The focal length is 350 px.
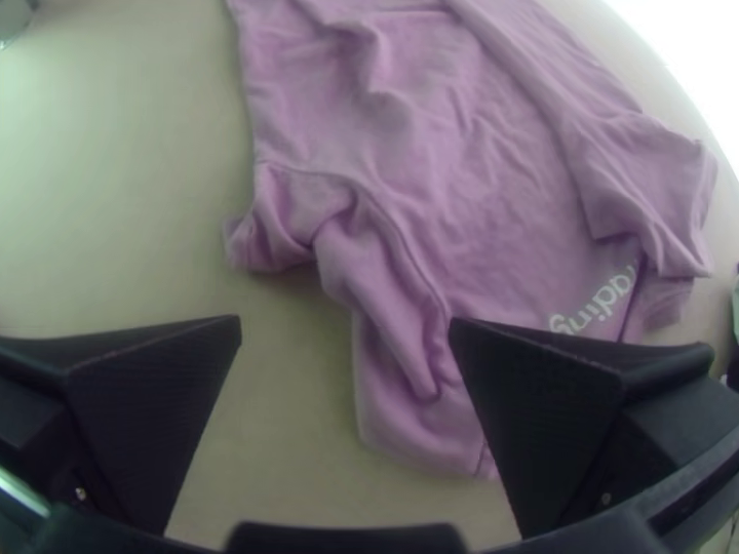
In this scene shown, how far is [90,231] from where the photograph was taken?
151 mm

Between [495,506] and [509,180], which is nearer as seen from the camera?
[495,506]

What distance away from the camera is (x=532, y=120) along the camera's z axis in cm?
19.6

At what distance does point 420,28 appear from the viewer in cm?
20.3

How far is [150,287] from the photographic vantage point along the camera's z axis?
0.495ft

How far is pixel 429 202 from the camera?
170 mm

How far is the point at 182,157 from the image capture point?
6.52 inches

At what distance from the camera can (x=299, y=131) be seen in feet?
0.568

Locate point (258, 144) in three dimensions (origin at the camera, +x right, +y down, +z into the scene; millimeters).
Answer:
(-59, -69, 170)

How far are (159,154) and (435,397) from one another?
18.9cm

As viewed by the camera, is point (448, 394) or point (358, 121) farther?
point (358, 121)

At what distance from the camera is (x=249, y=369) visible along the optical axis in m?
0.150

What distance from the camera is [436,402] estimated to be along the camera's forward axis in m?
0.140

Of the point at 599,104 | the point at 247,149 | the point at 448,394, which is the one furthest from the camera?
the point at 599,104

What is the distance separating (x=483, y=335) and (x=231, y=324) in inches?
2.93

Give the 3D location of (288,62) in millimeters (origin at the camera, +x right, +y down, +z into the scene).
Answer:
(-49, -132, 185)

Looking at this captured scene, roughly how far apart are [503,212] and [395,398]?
0.364 feet

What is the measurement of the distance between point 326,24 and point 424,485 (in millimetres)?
283

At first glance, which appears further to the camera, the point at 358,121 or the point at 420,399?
the point at 358,121

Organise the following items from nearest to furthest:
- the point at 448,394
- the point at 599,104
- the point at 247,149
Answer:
1. the point at 448,394
2. the point at 247,149
3. the point at 599,104

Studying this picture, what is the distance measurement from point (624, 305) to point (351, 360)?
0.554 ft

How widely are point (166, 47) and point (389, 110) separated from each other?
0.554 ft

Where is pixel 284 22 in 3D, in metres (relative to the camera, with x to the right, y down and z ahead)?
(-0.057, -0.175, 0.192)
